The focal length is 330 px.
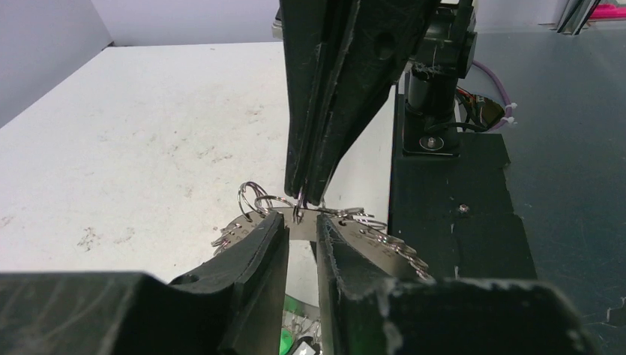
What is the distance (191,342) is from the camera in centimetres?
4.9

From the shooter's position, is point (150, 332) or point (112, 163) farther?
point (112, 163)

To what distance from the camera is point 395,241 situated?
167 millimetres

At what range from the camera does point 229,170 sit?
1.449 ft

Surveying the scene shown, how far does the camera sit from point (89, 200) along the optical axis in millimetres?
433

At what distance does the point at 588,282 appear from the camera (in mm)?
287

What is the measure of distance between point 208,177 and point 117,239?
0.429 feet

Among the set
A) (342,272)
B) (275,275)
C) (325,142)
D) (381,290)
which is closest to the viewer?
(381,290)

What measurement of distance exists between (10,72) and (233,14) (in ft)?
1.511

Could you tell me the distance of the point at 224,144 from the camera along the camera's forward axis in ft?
1.584

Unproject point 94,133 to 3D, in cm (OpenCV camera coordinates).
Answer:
(-36.9, -7.3, 54.2)

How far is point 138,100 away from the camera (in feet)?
1.973

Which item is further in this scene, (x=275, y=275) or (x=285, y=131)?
(x=285, y=131)

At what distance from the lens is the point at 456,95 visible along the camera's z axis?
50.0cm

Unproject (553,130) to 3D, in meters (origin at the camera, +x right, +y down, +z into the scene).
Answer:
(0.317, -0.061, 0.425)

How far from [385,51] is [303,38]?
1.25 inches

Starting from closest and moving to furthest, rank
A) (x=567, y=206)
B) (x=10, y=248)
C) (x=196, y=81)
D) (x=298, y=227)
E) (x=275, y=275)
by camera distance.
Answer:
(x=275, y=275) < (x=298, y=227) < (x=567, y=206) < (x=10, y=248) < (x=196, y=81)

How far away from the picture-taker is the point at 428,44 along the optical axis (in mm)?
370

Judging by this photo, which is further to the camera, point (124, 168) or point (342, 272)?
point (124, 168)

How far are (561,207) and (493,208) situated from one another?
0.227ft

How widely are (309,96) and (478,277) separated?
0.856ft

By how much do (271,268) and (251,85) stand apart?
1.748ft

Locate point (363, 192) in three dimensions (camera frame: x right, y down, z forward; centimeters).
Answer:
(6.1, 1.8, 38.9)
